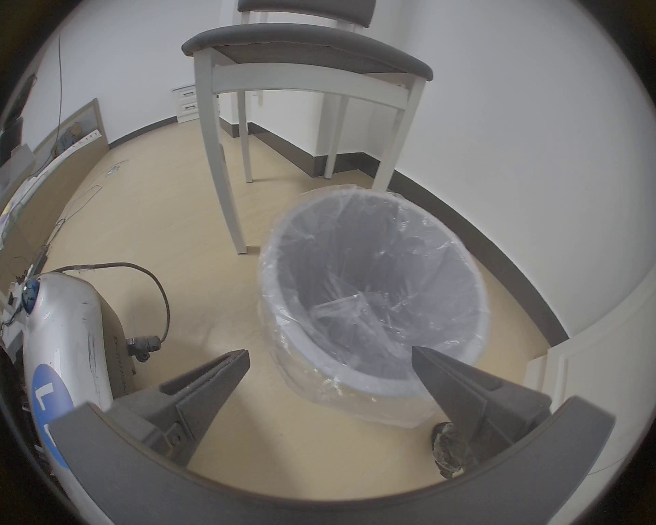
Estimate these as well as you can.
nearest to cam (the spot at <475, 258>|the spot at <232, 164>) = the spot at <475, 258>
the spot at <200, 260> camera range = 39.3 centimetres
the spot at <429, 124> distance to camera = 48.5 centimetres
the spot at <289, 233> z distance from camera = 16.7 centimetres
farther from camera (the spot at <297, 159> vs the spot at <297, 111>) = the spot at <297, 159>
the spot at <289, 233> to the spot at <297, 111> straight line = 75.1 centimetres
